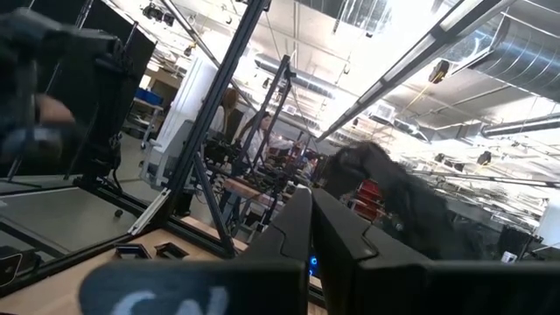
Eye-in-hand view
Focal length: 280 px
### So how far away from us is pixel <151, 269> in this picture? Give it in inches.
1.4 inches

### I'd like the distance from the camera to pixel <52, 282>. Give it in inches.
16.7 inches

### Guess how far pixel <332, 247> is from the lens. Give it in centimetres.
7.6 centimetres

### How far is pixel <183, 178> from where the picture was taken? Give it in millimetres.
759 millimetres

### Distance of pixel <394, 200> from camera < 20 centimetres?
No

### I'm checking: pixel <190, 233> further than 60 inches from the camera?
No

